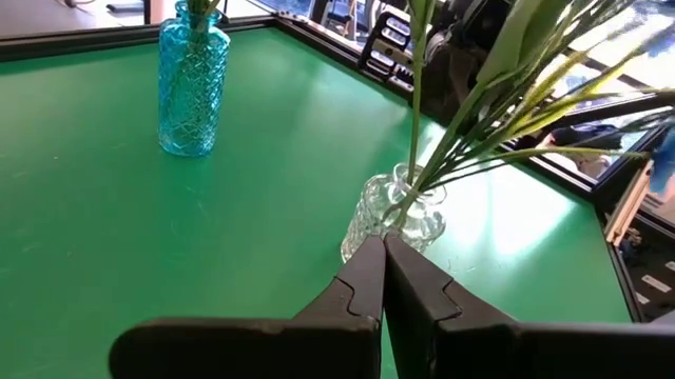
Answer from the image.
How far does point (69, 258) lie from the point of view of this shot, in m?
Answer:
0.227 m.
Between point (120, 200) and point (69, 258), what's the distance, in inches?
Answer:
2.4 in.
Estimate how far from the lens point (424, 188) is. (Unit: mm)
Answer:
234 mm.
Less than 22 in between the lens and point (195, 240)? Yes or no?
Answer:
Yes.
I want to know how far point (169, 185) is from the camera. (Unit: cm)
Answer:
30.5 cm.
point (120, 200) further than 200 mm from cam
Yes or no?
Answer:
Yes.
